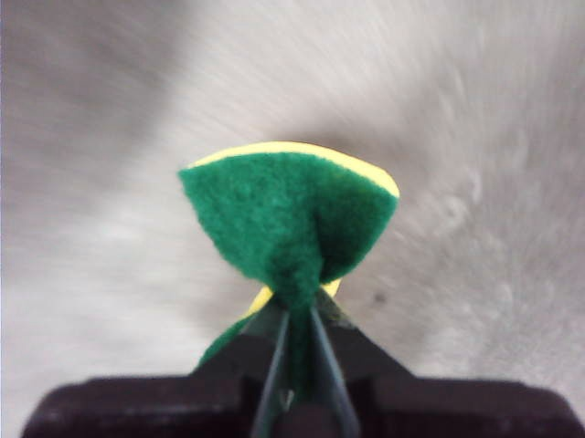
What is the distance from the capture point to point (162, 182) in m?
0.170

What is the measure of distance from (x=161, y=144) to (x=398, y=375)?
132 millimetres

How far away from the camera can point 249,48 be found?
166mm

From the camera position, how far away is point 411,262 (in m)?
0.167

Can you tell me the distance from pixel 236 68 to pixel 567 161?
0.136m

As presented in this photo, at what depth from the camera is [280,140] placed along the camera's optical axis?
0.544 ft

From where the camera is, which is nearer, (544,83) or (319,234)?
(319,234)

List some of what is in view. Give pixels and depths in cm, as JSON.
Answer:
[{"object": "cloth", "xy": [291, 214], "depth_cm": 12.3}]

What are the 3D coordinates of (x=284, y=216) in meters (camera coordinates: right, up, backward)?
(-0.005, 0.000, -0.122)

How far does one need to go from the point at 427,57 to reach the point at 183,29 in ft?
0.320

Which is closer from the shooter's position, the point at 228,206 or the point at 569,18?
the point at 228,206

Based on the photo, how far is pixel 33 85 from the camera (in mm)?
169

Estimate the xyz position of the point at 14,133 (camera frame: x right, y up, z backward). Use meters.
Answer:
(-0.118, 0.035, -0.171)

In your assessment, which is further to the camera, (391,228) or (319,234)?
(391,228)

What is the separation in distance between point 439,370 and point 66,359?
6.14 inches

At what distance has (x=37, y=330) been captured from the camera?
17.6cm

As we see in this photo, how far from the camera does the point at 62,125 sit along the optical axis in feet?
0.556

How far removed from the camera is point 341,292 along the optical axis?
0.552 feet
